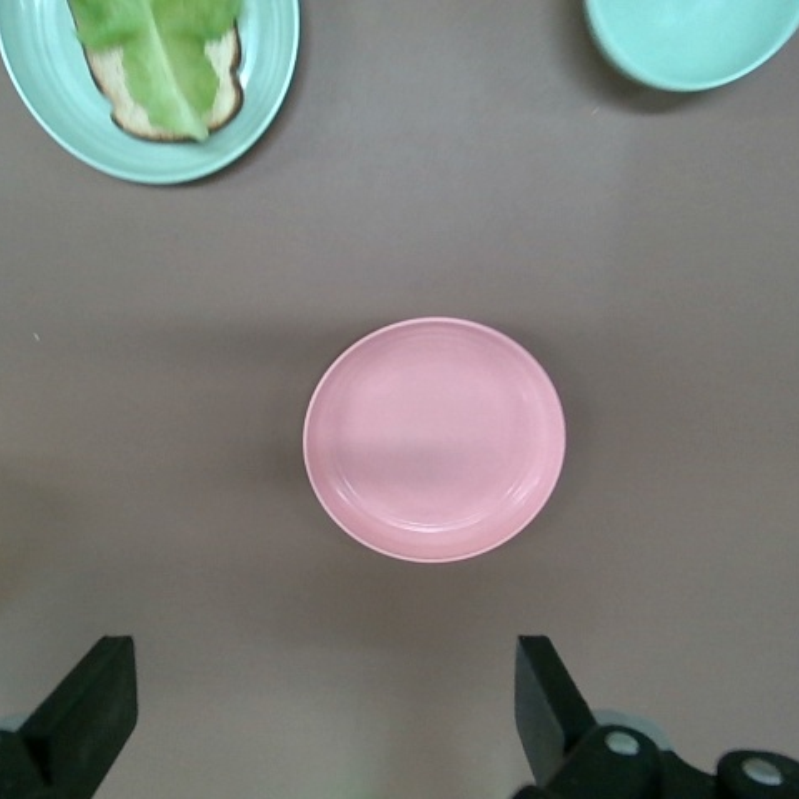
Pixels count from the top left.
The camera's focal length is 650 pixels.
how far left right up down to get on the pink plate at <435, 431>
Reply in plain English.
=> 63 millimeters to the right and 12 millimeters up to line up with the pink plate at <435, 431>.
How much should the end effector move right or left, up or down, and forward or back to get to the sky blue plate at <674, 45>? Answer in a sentence.
=> The sky blue plate at <674, 45> is 209 millimeters to the right, 274 millimeters up and 277 millimeters forward.
If the end effector travels 200 millimeters straight along where it's pointed, does it stop short of the pink plate at <435, 431>? (Y/N)
=> Y
